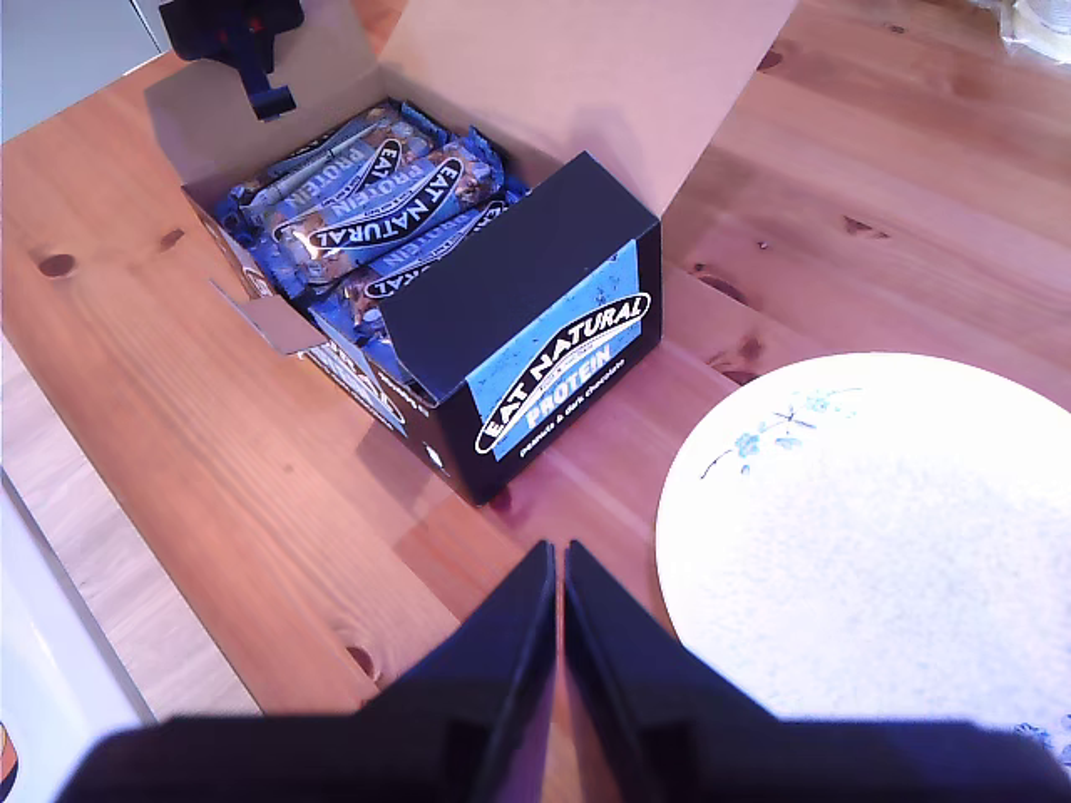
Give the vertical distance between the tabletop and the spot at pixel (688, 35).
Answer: About 13.1 centimetres
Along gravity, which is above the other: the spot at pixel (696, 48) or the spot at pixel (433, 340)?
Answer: The spot at pixel (696, 48)
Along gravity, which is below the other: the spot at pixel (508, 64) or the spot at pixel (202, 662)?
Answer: The spot at pixel (202, 662)
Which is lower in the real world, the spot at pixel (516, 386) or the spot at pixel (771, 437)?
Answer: The spot at pixel (771, 437)
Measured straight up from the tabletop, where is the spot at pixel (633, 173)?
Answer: About 9.4 centimetres
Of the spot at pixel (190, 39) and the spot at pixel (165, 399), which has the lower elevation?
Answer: The spot at pixel (165, 399)
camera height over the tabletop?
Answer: About 32.4 centimetres
